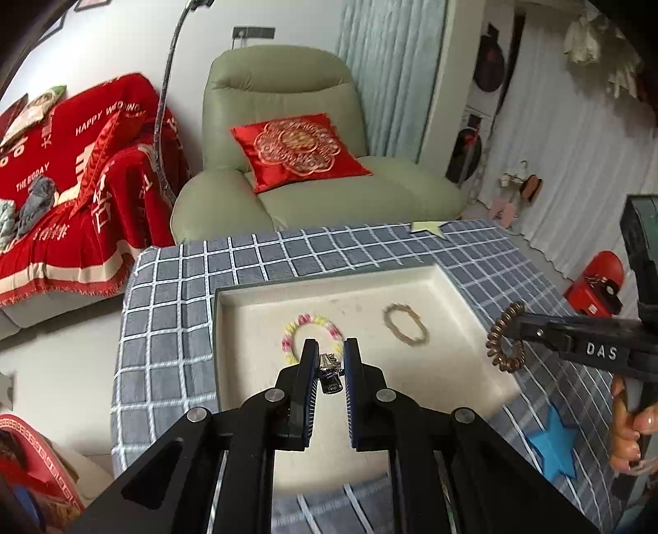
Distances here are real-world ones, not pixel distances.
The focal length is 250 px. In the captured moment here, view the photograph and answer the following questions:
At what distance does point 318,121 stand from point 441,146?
0.676 metres

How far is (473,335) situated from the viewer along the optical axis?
10.89 inches

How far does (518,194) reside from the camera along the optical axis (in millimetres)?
1660

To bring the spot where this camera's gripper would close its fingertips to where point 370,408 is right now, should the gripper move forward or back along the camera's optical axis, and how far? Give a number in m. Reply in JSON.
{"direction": "back", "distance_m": 0.060}

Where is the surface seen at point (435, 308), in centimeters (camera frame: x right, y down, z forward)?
(13.7, 3.6, 31.6)

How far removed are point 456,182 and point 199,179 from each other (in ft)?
5.067

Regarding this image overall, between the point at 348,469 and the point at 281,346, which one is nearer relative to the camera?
the point at 348,469

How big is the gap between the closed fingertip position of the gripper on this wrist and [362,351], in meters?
0.135

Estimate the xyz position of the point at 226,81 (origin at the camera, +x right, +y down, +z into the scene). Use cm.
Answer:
(-44.5, -84.5, 75.6)

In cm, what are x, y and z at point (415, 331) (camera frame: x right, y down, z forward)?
(9.8, 5.9, 28.2)

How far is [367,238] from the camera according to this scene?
416 millimetres

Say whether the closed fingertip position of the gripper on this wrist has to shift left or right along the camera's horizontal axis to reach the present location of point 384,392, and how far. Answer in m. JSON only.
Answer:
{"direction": "right", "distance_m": 0.017}

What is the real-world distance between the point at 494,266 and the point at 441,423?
451 millimetres

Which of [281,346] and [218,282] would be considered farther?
[218,282]

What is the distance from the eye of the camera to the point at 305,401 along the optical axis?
0.237 ft

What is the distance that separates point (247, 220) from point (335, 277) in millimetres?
351

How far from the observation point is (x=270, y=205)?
676 mm

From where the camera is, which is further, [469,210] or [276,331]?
[469,210]

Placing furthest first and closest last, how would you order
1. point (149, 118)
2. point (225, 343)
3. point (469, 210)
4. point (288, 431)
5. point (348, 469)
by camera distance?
point (469, 210) > point (149, 118) > point (225, 343) > point (348, 469) > point (288, 431)

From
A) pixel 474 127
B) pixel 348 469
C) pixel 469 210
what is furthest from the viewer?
pixel 469 210

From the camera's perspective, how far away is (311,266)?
348mm

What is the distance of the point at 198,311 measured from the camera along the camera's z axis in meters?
0.267

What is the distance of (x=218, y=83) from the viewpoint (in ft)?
2.464

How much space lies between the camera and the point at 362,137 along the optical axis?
1138 millimetres

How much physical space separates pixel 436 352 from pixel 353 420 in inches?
9.02

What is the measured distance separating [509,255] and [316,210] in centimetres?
49.2

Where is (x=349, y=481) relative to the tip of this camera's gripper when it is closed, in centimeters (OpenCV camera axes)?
(1.5, 13.1, 3.1)
